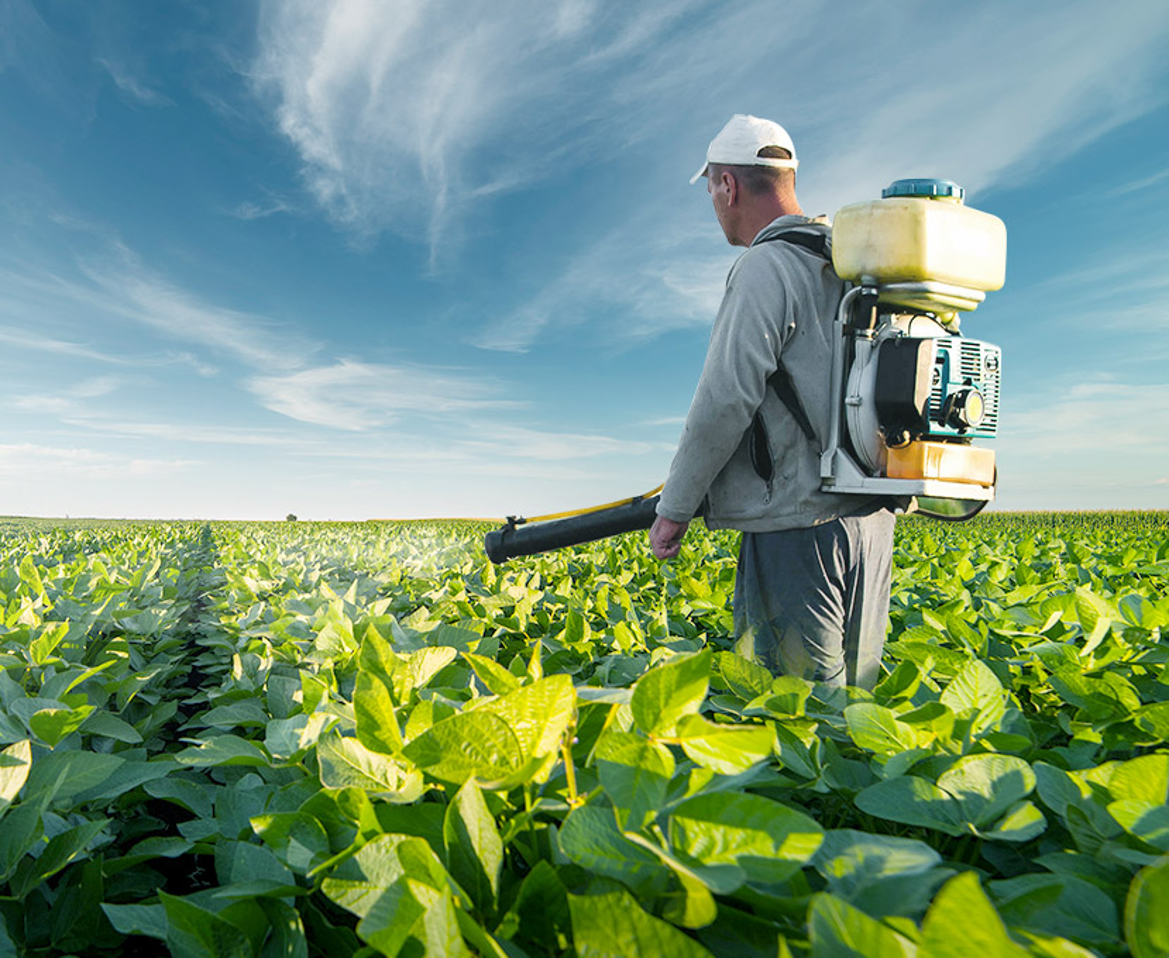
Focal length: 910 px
* **width of the gray trousers:** 0.36 metres
* **the black hose distance to camera:** 1.93 metres
* **the backpack sprayer size along longest axis:** 1.03 metres
* **the tank cap at (x=924, y=189) estimated length:** 0.15 metres
* **the gray trousers distance from lens:** 1.66 metres
* **sensor-to-backpack sprayer distance:** 1.56 metres
